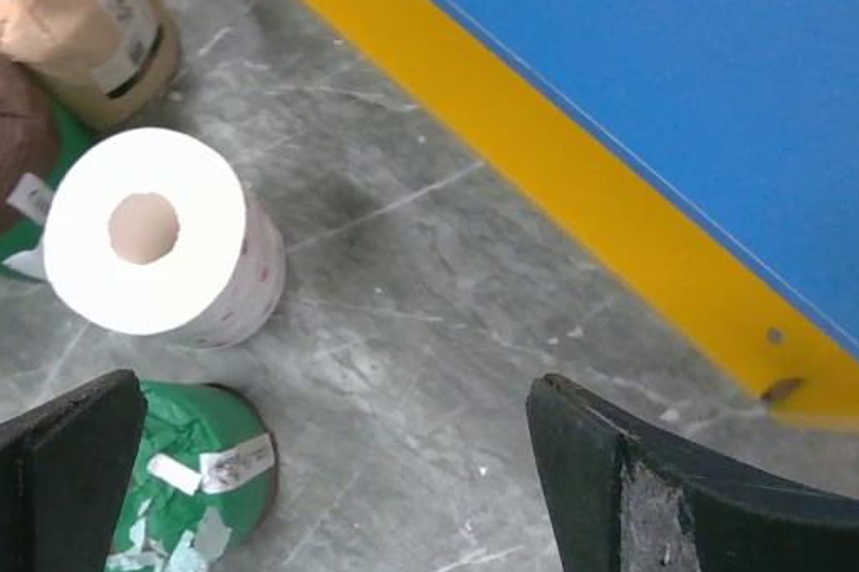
Q1. If the hand keeps moving straight where it points, how far until the fingertips are level with the white roll at (163, 245) in metres?
A1. approximately 0.170 m

Q2. If the hand keeps moving straight where it points, how far until the fingertips are level with the green wrap at (173, 534) in metres?
A2. approximately 0.028 m

Q3. Left/right offset of the white roll at (163, 245) with respect to the end effector in metres?
A3. left by 0.104 m

